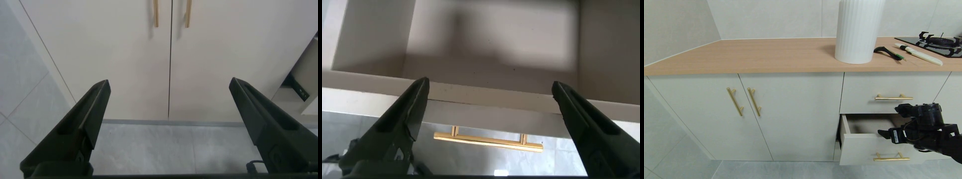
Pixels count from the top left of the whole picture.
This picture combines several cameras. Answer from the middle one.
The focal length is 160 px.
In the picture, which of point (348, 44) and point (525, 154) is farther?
point (525, 154)

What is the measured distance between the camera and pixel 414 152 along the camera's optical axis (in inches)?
23.93

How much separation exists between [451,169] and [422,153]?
121mm

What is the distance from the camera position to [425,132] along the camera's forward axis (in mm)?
616

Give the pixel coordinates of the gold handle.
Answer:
(488,140)

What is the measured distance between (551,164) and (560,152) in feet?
0.173

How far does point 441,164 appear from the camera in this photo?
605 mm

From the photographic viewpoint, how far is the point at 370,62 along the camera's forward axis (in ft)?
0.791

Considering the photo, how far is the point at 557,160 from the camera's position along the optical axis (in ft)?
1.945

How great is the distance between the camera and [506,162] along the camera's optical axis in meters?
0.598

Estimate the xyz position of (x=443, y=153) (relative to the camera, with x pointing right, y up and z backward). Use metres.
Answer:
(-0.139, -0.242, -0.609)

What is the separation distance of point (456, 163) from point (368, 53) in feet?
1.638

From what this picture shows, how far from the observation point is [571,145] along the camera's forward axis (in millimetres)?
604

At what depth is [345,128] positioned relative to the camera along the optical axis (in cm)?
62.4

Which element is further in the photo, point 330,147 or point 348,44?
point 330,147

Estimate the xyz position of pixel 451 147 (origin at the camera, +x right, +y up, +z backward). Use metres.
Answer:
(-0.107, -0.220, -0.610)
